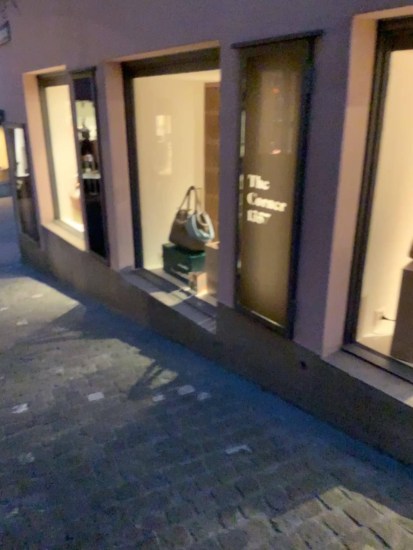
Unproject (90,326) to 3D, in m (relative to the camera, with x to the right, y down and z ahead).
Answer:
(-0.98, 0.49, 3.91)

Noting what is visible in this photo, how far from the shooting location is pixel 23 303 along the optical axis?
4.77m

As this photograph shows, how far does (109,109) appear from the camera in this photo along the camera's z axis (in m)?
3.73

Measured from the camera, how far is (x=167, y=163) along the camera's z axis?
13.7 feet

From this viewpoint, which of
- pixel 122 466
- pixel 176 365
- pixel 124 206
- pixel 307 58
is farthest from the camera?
pixel 124 206

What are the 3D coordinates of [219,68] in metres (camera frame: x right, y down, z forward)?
(0.07, -1.05, 2.41)

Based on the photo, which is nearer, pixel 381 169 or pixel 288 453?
pixel 288 453

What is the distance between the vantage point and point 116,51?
10.8 feet

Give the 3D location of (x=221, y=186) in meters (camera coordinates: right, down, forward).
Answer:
(0.09, -0.46, 2.59)

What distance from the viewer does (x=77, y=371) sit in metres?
3.05

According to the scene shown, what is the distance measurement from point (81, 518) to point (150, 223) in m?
2.81

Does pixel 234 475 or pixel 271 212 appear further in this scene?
pixel 271 212

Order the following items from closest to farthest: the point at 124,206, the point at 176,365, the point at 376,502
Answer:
the point at 376,502 < the point at 176,365 < the point at 124,206

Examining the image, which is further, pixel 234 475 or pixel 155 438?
pixel 155 438

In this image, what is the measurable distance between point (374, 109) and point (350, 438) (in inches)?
59.3

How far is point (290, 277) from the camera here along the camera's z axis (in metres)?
2.27

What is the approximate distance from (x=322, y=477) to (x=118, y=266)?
2.65m

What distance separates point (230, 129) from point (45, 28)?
2.66 m

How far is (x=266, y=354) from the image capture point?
101 inches

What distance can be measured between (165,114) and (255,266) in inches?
84.6

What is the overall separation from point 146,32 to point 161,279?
1.81 m

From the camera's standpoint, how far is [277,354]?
2.49m

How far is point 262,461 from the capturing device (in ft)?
6.57
